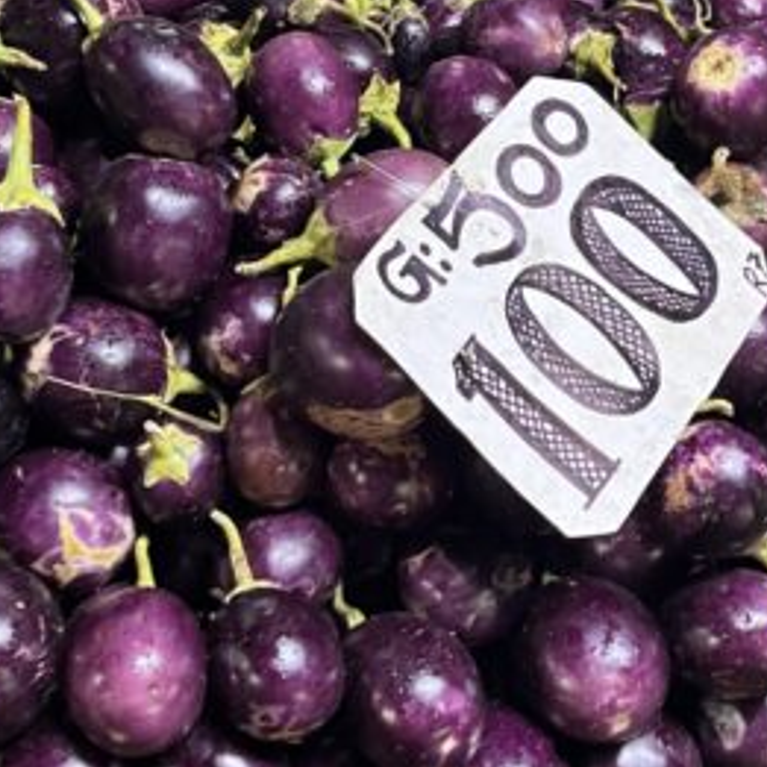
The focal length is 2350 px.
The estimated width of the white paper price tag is 0.145 metres.
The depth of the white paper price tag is 0.870 metres.
